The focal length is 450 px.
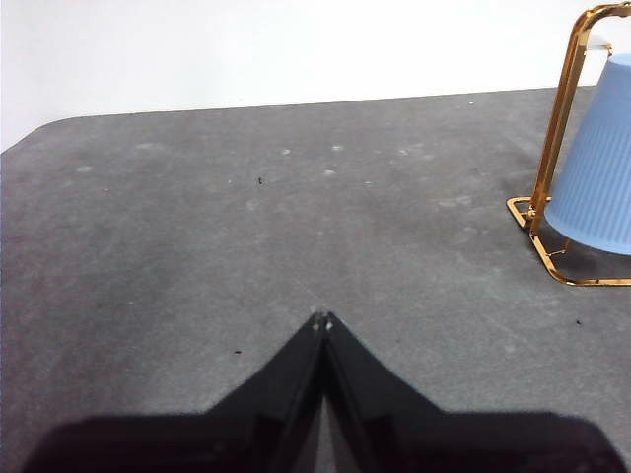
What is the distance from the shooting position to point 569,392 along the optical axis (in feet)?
0.824

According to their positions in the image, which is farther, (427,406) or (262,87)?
(262,87)

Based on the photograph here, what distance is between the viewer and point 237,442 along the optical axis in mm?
53

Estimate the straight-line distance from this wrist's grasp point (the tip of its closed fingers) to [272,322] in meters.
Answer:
0.180

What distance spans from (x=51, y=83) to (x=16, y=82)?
49 mm

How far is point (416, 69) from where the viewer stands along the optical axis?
2.249 ft

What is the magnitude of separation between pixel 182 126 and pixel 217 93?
8.1cm

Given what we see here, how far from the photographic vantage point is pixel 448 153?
0.527 meters

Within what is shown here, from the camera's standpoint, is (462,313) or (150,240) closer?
(462,313)

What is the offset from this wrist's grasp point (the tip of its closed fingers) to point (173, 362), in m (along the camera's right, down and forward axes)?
(-0.094, 0.052, 0.149)

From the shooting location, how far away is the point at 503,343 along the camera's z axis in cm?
28.3

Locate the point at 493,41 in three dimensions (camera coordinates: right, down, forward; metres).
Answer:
(0.255, -0.292, 0.672)

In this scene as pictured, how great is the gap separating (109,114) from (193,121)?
0.143 m

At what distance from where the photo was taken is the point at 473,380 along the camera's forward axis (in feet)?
0.858

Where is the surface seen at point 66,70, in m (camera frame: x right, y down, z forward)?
(-0.368, -0.240, 0.647)

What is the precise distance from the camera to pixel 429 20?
2.128 ft

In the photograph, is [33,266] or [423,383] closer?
[423,383]

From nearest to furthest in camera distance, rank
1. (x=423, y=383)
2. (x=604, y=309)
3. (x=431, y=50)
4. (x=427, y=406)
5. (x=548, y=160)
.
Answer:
(x=427, y=406), (x=423, y=383), (x=604, y=309), (x=548, y=160), (x=431, y=50)

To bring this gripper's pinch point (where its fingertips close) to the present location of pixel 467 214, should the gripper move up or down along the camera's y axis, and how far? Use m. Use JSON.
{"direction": "up", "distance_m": 0.048}

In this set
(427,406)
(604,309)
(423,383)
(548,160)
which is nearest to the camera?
(427,406)

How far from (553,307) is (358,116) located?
421 mm

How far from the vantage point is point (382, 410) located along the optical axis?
7.9 centimetres

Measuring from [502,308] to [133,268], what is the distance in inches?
11.12

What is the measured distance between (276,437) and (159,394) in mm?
222

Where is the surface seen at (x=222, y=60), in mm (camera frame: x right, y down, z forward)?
(-146, -258, 656)

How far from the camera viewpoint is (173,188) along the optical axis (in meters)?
0.478

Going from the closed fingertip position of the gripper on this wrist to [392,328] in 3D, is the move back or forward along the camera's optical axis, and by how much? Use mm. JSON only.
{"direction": "forward", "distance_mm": 165}
